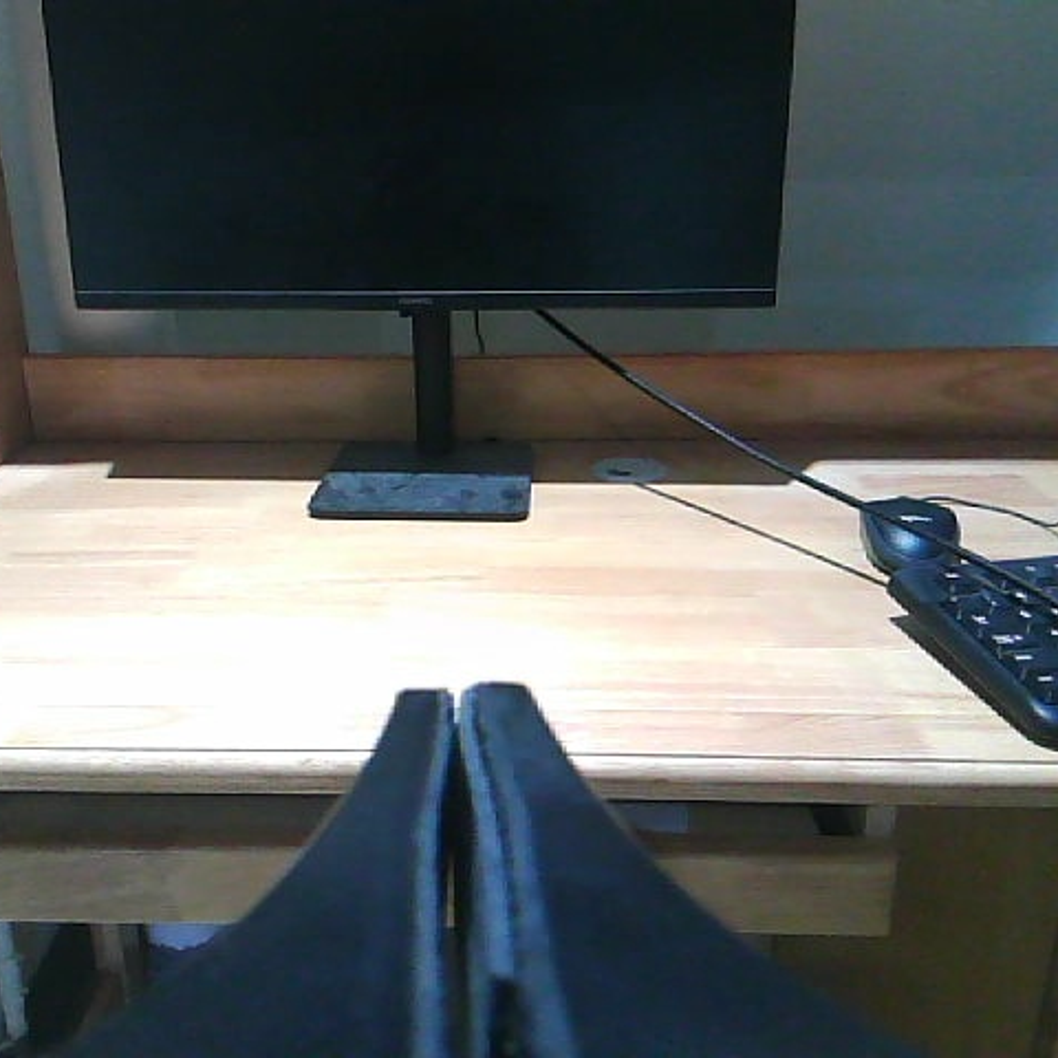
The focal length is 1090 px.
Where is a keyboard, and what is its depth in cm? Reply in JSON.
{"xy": [1056, 640], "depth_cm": 59.2}
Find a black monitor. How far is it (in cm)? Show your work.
Pixel: (419, 144)
Edges: (71, 260), (776, 260)
Apparent size = 776 - 71 = 705 px
Physical size ≈ 53.9 cm
Depth = focal length * physical size / apparent size = 1090 * 53.9 / 705 = 83.3 cm
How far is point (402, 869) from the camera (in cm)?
7.8
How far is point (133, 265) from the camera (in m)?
0.843
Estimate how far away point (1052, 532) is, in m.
0.814
